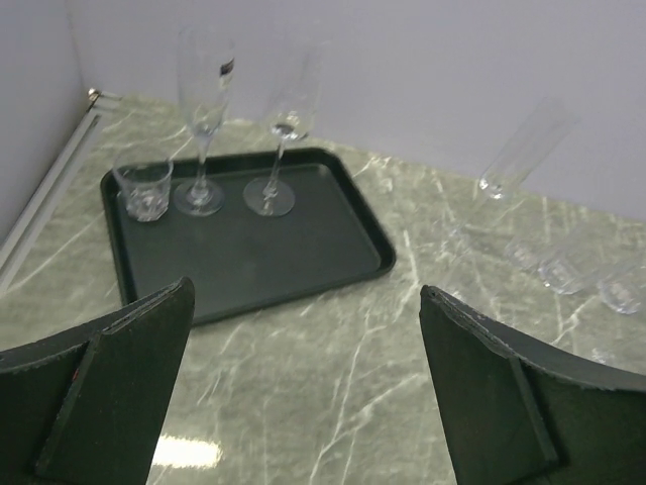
Input: When the gripper slides sideways to push the short faceted tumbler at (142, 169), which side of the gripper leads, right or left, from the camera's view?
Output: left
Input: Suppose the photo fades out column by column, beginning on the left. Is the short faceted tumbler gone before the middle of the picture?
Output: yes
